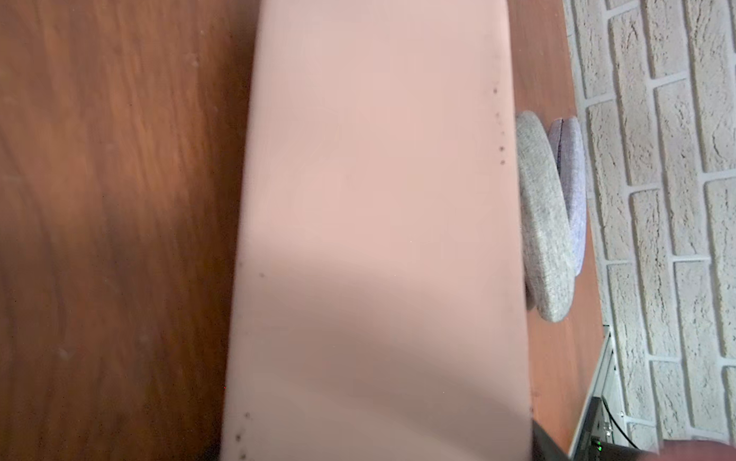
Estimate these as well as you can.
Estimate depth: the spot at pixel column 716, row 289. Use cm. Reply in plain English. From the viewpoint of this photo, the spot at pixel column 716, row 289 is 52.0 centimeters away.
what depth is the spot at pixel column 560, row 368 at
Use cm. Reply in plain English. The spot at pixel column 560, row 368 appears at a camera distance of 33.7 centimeters.
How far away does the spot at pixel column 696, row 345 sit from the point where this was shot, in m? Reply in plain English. The range from the camera to the spot at pixel column 696, row 345 is 0.551 meters.
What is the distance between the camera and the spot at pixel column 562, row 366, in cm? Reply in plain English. In this image, the depth of the spot at pixel column 562, row 366 is roughly 34.6 centimeters.
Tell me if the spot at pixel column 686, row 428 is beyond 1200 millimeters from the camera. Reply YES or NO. NO
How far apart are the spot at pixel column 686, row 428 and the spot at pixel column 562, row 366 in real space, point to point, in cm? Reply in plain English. The vector from the spot at pixel column 686, row 428 to the spot at pixel column 562, row 366 has a length of 46.8 centimeters.
